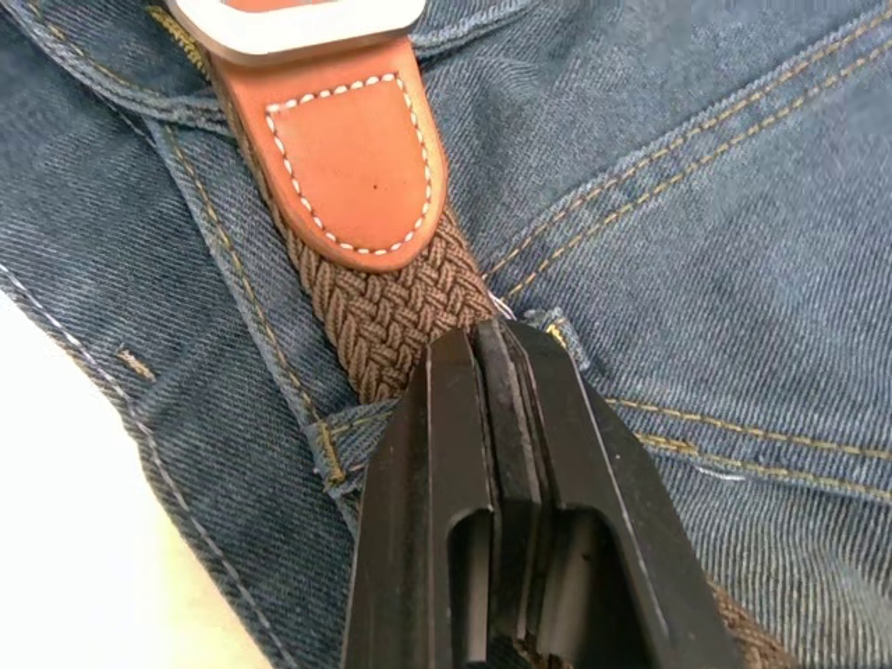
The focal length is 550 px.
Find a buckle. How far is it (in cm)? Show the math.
Pixel: (248, 38)
Edge pixels: (191, 32), (406, 32)
Size in pixels = 406 - 191 = 215 px
Real size ~ 3.4 cm
Depth = focal length * real size / size in pixels = 550 * 3.4 / 215 = 8.7 cm
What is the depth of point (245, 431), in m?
0.093
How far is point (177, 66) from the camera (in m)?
0.101
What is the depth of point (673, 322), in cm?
10.4
